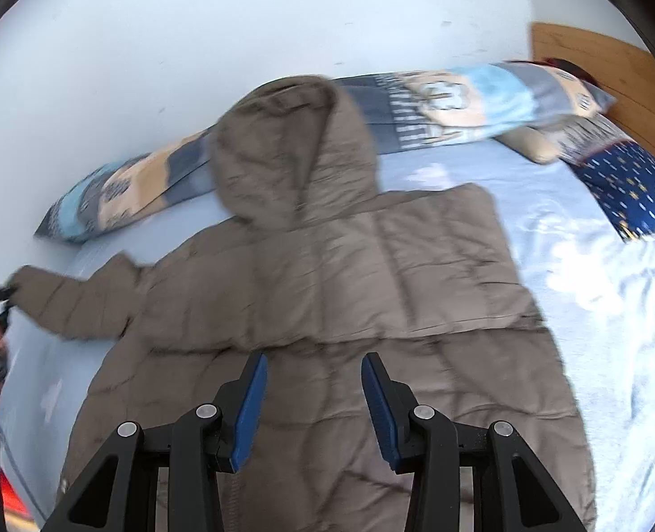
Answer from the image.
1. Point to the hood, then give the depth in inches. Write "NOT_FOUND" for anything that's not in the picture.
(291, 158), 19 inches
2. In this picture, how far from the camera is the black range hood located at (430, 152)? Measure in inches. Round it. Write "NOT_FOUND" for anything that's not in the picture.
NOT_FOUND
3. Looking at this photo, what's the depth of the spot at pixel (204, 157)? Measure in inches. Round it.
Roughly 23 inches from the viewpoint.
